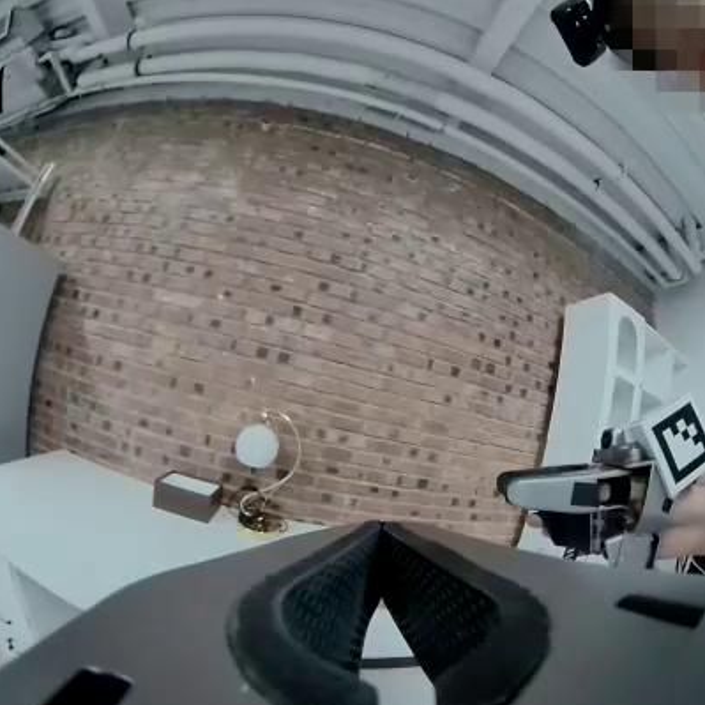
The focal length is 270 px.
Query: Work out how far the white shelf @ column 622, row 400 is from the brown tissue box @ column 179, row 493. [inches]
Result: 67.7 inches
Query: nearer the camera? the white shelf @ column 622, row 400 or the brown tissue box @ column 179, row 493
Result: The brown tissue box
